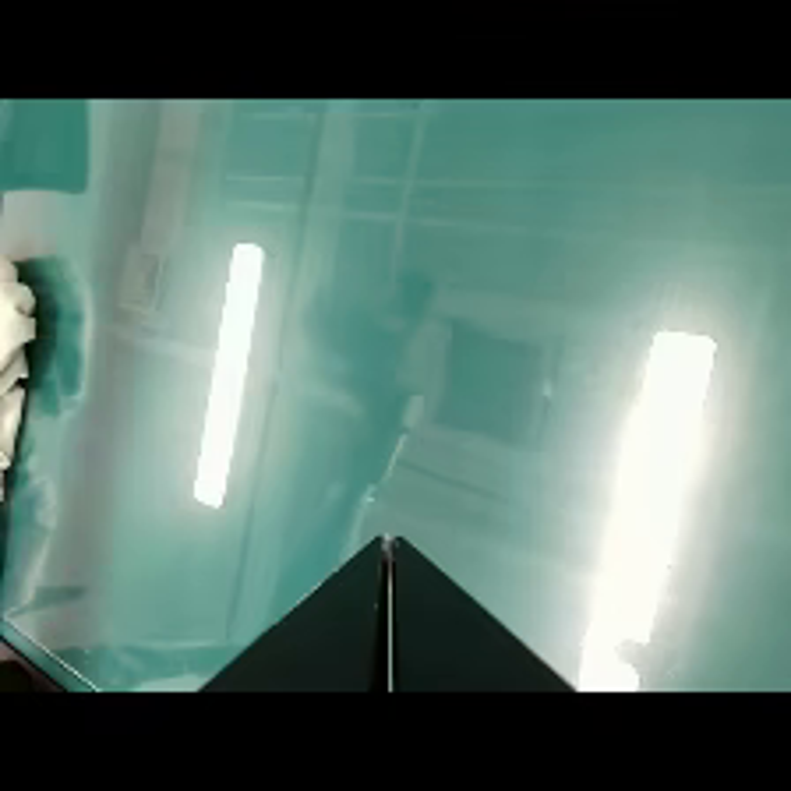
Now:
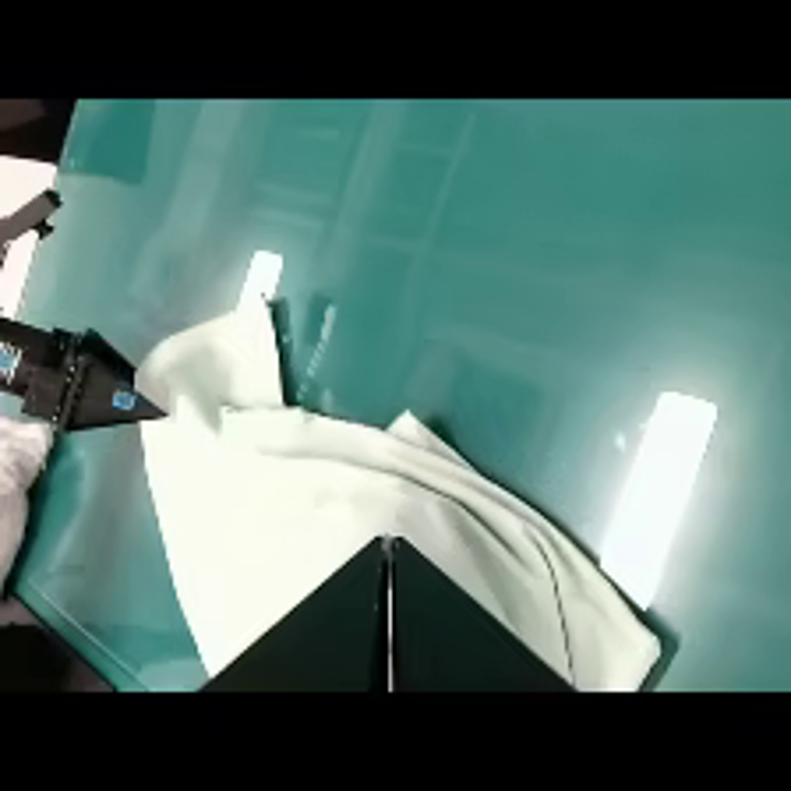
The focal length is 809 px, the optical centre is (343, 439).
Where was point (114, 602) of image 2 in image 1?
[89, 627]
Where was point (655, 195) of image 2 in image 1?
[565, 130]
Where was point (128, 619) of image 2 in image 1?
[104, 643]
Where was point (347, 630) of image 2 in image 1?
on the gripper
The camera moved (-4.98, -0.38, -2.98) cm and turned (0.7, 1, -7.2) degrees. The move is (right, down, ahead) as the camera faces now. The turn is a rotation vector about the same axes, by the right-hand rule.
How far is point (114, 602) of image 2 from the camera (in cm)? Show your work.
In image 1: (89, 627)
Lens distortion: small
With the camera's turn undone = (89, 627) rotated by (-0.7, -1, 7.2) degrees = (50, 604)
Shift in x = 50 - 114 = -64 px
Pixels from centre = 50 - 343 = -293 px
Depth = (focal length * move right - pixels from centre * move ahead) / shift = (809 * (-4.98) - (-293) * (-2.98)) / (-64) = (-4028.82 - 873.14) / (-64) = -4901.96 / (-64) = 76.6 cm
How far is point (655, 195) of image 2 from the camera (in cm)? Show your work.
In image 1: (565, 130)
Lens distortion: small
With the camera's turn undone = (565, 130) rotated by (-0.7, -1, 7.2) degrees = (585, 172)
Shift in x = 585 - 655 = -70 px
Pixels from centre = 585 - 343 = 242 px
Depth = (focal length * move right - pixels from centre * move ahead) / shift = (809 * (-4.98) - 242 * (-2.98)) / (-70) = (-4028.82 - (-721.16)) / (-70) = -3307.66 / (-70) = 47.3 cm
